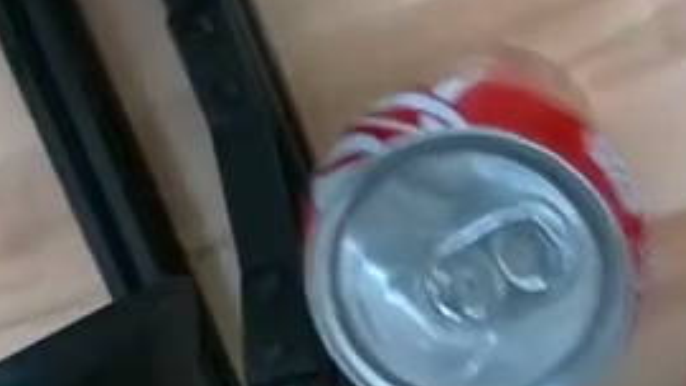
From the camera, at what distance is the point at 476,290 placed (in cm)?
14.1

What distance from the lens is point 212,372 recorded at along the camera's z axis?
11.07 inches

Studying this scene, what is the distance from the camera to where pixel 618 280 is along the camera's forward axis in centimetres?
13.6

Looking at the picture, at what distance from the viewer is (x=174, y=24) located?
0.800 feet

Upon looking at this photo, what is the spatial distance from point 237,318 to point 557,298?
0.165 metres

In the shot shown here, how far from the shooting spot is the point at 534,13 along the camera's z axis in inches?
9.61

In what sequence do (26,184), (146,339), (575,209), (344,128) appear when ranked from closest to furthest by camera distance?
(146,339)
(575,209)
(344,128)
(26,184)

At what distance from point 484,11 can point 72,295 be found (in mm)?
171

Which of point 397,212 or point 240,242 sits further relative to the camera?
point 240,242

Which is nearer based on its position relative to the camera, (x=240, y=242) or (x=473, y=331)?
(x=473, y=331)

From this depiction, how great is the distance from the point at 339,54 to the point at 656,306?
0.427ft

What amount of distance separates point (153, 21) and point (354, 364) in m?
0.158

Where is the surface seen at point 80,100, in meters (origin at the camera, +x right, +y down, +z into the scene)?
(-0.080, -0.029, 0.258)

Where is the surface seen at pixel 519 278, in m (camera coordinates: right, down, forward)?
(0.030, 0.014, 0.139)

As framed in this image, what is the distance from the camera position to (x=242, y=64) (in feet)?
0.800

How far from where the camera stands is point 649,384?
268 millimetres

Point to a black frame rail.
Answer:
(250, 158)

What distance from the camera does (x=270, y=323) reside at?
0.224 m
